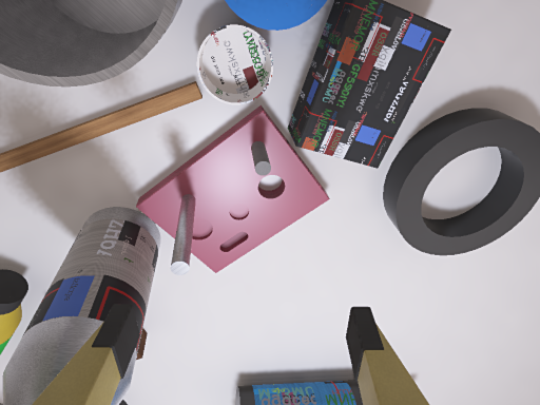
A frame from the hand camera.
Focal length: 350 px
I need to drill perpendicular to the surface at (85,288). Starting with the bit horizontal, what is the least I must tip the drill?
0°
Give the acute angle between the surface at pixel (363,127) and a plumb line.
90°
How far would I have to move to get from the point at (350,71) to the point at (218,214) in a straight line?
5 inches
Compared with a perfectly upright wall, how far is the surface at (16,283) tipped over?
0°
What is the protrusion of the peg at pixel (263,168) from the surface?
1 inch
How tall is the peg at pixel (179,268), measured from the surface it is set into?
3 inches
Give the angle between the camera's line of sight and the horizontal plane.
57°
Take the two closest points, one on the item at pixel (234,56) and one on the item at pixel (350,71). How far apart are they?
1 inch
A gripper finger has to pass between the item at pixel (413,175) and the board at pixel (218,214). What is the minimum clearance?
2 inches
